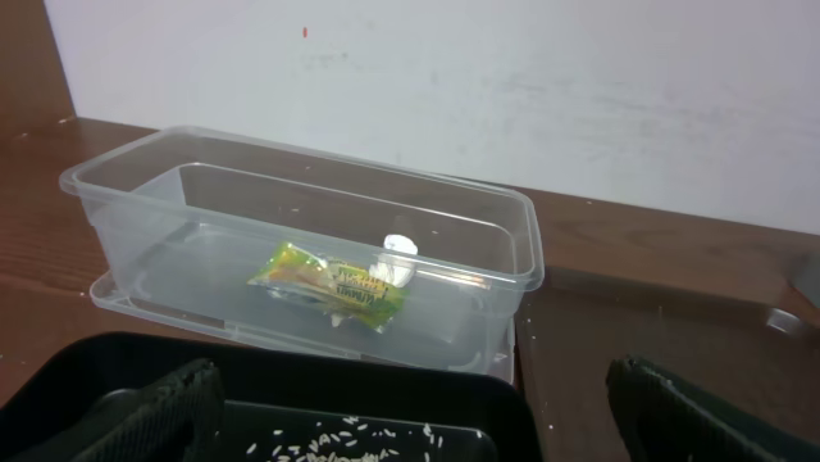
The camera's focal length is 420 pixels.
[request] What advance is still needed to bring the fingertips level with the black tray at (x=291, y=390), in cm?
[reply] 11.9
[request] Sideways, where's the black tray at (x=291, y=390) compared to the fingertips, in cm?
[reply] 7.6 left
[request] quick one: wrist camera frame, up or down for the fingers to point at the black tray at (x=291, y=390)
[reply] down
